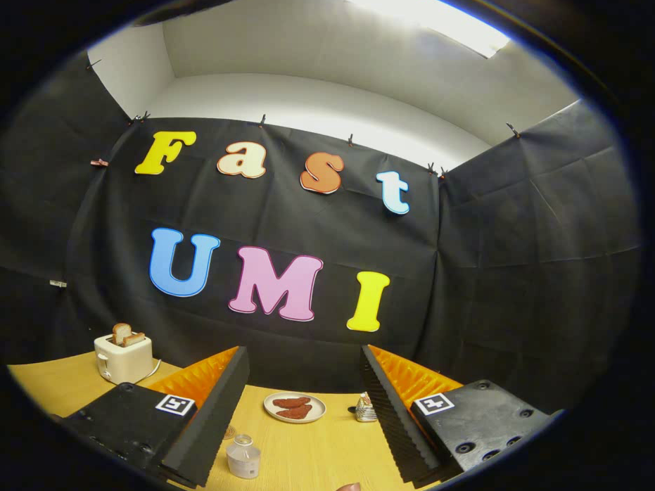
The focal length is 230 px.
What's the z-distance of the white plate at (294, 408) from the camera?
21.7 inches
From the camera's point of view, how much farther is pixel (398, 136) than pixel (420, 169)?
13.6 inches
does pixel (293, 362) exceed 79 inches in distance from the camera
no
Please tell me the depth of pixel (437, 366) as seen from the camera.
31.4 inches
